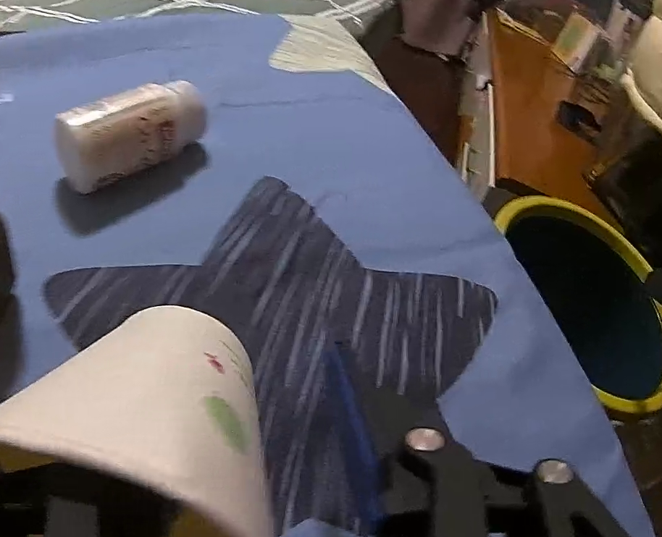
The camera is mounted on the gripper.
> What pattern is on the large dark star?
The dark star is covered in thin, pale streaks.
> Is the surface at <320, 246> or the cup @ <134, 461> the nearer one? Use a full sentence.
The nearer to the camera, of the surface at <320, 246> and the cup @ <134, 461>, is the cup @ <134, 461>.
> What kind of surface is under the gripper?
It is a flat surface covered with blue fabric that has star shapes on it.
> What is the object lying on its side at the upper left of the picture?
A small white bottle
